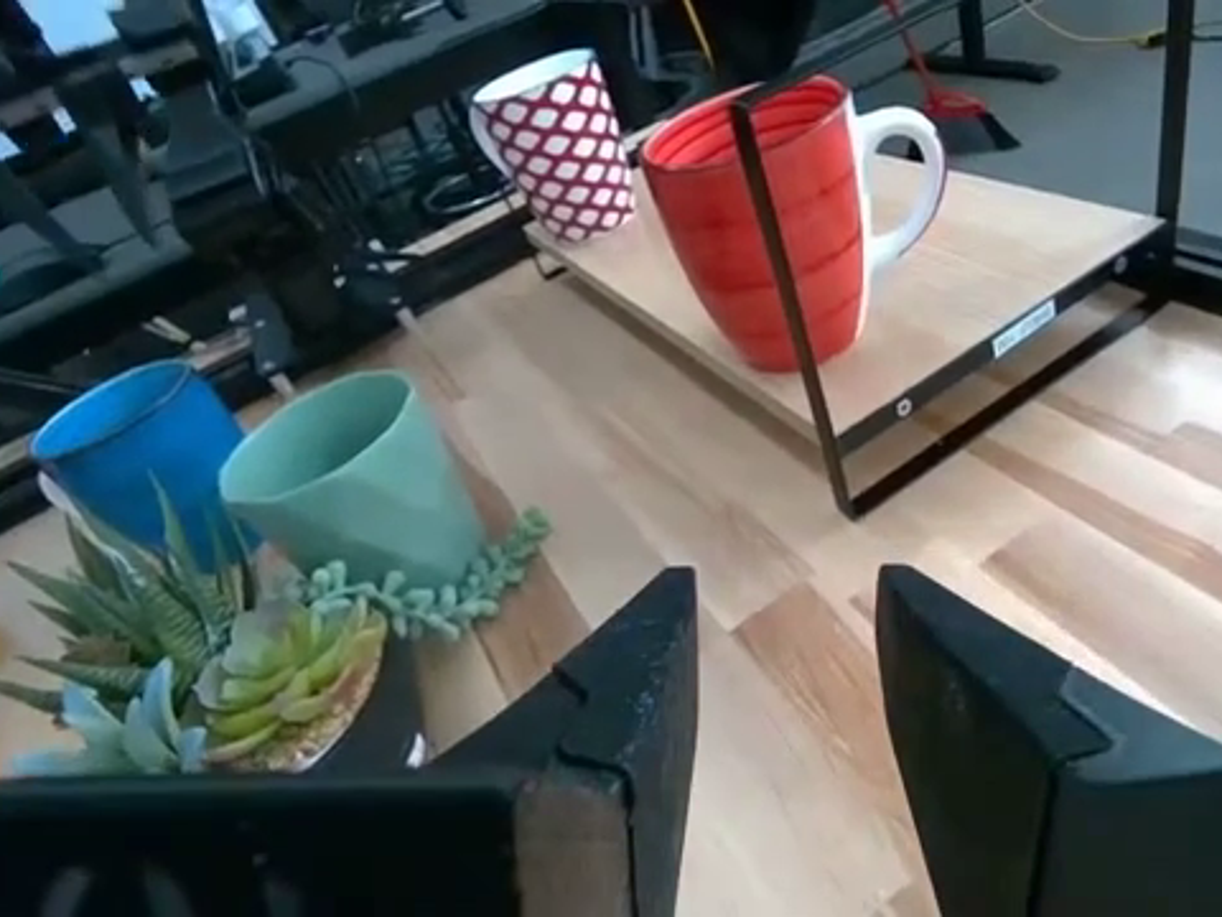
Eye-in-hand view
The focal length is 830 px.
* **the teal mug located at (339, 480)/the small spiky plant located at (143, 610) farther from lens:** The teal mug
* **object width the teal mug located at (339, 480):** 8cm
